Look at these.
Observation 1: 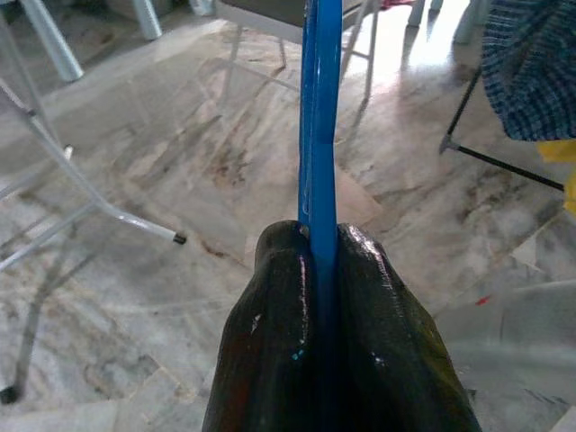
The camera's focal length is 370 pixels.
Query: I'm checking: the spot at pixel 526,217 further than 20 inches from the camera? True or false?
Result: True.
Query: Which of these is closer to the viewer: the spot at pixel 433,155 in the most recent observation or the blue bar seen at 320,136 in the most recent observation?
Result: blue bar seen at 320,136 in the most recent observation
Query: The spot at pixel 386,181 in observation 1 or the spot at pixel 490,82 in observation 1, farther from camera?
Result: spot at pixel 386,181 in observation 1
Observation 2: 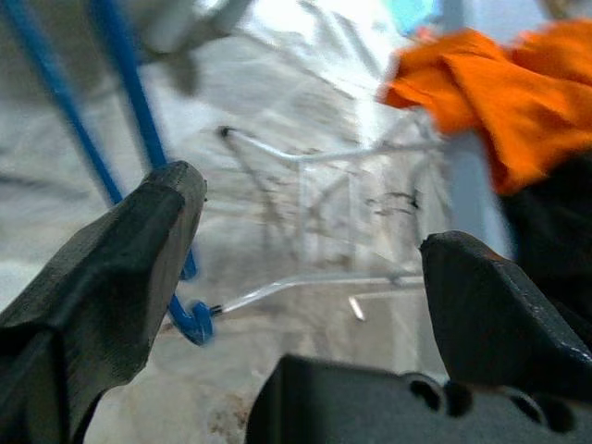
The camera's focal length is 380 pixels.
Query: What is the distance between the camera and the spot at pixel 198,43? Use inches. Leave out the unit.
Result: 38.6
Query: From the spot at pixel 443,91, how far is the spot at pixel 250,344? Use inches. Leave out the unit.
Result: 29.4
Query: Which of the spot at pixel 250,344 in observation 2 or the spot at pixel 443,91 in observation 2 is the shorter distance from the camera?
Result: spot at pixel 443,91 in observation 2
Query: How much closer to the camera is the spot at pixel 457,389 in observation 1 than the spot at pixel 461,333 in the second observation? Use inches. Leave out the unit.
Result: 0.9
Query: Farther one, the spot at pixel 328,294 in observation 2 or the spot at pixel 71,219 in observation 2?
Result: spot at pixel 328,294 in observation 2
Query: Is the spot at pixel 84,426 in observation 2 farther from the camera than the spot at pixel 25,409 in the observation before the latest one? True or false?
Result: False.
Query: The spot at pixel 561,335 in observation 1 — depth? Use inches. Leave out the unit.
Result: 11.5
